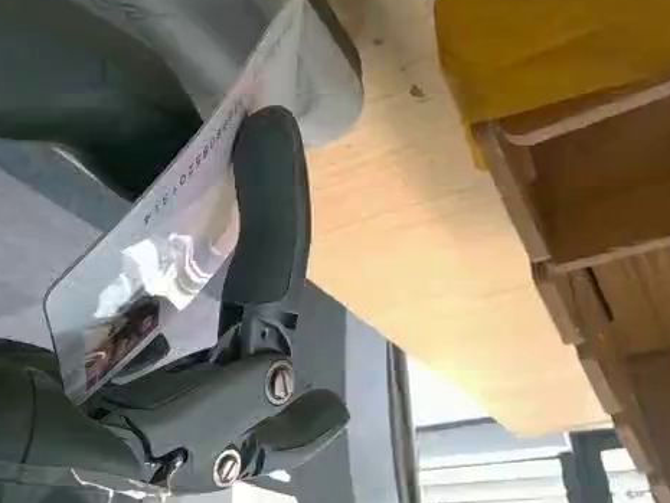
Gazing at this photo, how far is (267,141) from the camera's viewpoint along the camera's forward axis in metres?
0.125

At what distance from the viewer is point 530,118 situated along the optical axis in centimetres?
11.8

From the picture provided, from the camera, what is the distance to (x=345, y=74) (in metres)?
0.167

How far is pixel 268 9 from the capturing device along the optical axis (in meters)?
0.144

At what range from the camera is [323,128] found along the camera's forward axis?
0.579 feet

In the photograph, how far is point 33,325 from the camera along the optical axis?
2.238m

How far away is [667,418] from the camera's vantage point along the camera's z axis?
19.9 centimetres

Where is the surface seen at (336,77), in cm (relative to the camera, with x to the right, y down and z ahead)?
(0.0, -4.6, 16.4)

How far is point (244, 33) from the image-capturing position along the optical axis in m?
0.148

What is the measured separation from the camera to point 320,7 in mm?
164
